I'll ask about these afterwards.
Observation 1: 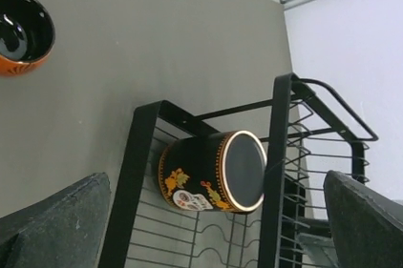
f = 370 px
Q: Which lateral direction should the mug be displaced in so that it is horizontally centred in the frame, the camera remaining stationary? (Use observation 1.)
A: right
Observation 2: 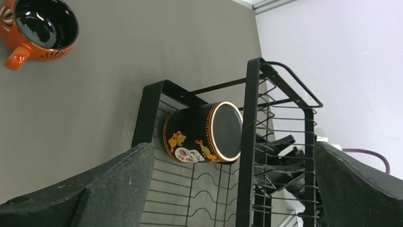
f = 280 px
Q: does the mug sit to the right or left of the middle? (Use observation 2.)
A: left
